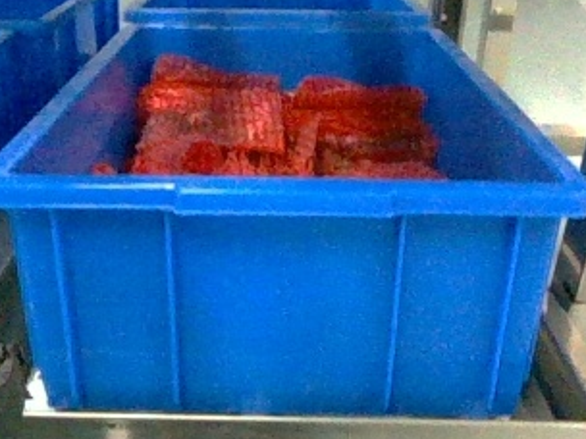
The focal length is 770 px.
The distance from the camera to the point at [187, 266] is 455 mm.
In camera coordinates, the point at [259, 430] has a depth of 476 mm.
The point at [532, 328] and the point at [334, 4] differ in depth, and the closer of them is the point at [532, 328].
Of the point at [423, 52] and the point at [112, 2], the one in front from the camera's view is the point at [423, 52].
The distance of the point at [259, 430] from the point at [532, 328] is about 181 mm.
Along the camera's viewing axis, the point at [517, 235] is 448 mm out.
